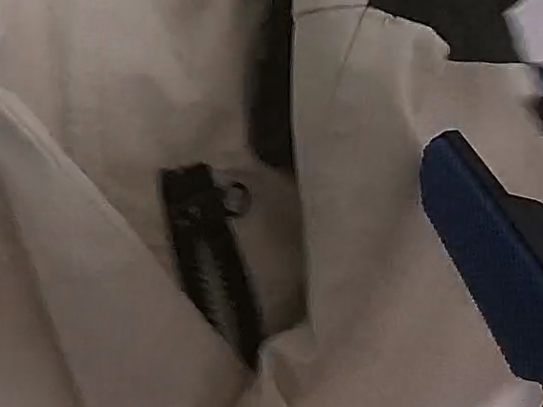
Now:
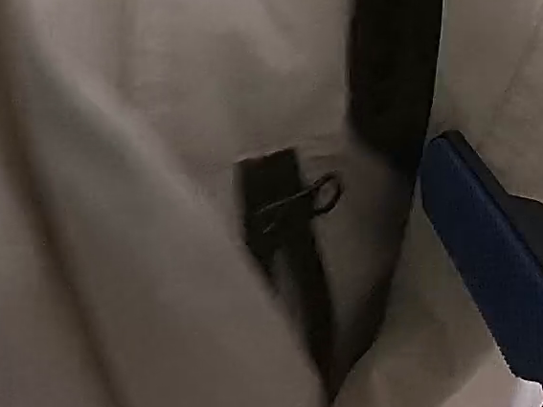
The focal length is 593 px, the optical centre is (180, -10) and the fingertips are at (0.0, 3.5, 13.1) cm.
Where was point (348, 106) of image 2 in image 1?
[246, 130]
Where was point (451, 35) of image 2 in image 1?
[296, 69]
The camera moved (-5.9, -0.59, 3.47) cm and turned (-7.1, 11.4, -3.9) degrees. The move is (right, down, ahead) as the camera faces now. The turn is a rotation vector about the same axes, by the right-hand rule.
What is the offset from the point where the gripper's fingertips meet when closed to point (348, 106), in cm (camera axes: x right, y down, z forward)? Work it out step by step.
In image 1: (246, 130)
Lens distortion: small
Corrected for the turn = (246, 130) rotated by (7.1, -11.4, 3.9) degrees = (120, 54)
Disparity in x = 120 - 348 = -228 px
Pixels from centre = 120 - 180 = -60 px
Depth = (focal length * move right - pixels from centre * move ahead) / disparity = (593 * (-5.9) - (-60) * 3.47) / (-228) = (-3498.7 - (-208.2)) / (-228) = -3290.5 / (-228) = 14.4 cm
Right of the camera ~ 4.2 cm
Down from the camera ~ 3.0 cm
Offset = (right, down, depth) - fingertips = (4.2, 3.0, 14.4) - (0.0, 3.5, 13.1) = (4.2, -0.5, 1.3) cm
If I closed now, would that point be between the fingertips? maybe
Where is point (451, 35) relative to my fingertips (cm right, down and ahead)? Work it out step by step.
In image 1: (296, 69)
Lens distortion: noticeable, but triangulation still works here
Corrected for the turn = (296, 69) rotated by (7.1, -11.4, 3.9) degrees = (173, -2)
Disparity in x = 173 - 451 = -278 px
Pixels from centre = 173 - 180 = -7 px
Depth = (focal length * move right - pixels from centre * move ahead) / disparity = (593 * (-5.9) - (-7) * 3.47) / (-278) = (-3498.7 - (-24.29)) / (-278) = -3474.41 / (-278) = 12.5 cm
Right of the camera ~ 6.2 cm
Down from the camera ~ 1.0 cm
Offset = (right, down, depth) - fingertips = (6.2, 1.0, 12.5) - (0.0, 3.5, 13.1) = (6.2, -2.5, -0.6) cm
If I closed now, would that point be between the fingertips? no
